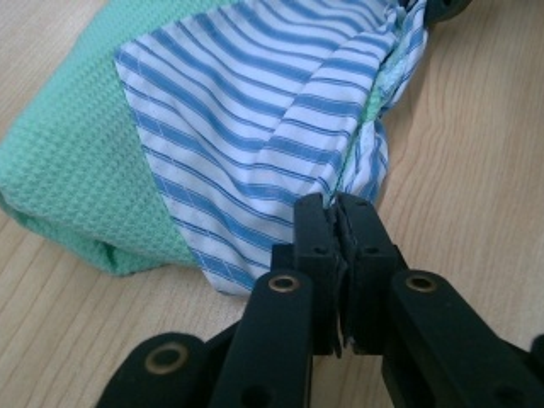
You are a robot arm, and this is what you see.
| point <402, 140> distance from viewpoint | 0.136 meters. |
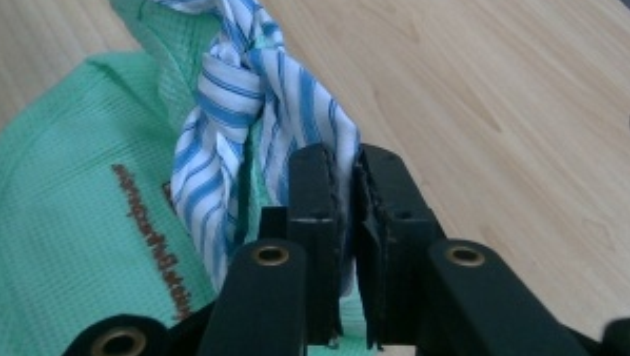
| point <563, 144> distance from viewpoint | 0.267 meters. |
